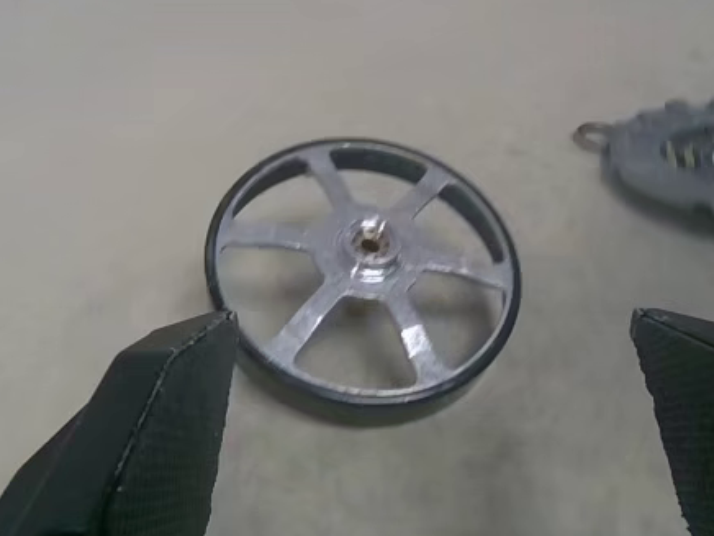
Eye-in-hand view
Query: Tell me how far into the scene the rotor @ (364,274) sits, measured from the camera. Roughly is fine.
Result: 153 millimetres, roughly.
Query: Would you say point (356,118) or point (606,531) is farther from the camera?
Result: It's point (356,118).
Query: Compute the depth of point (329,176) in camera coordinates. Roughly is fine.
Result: 164 millimetres, roughly.
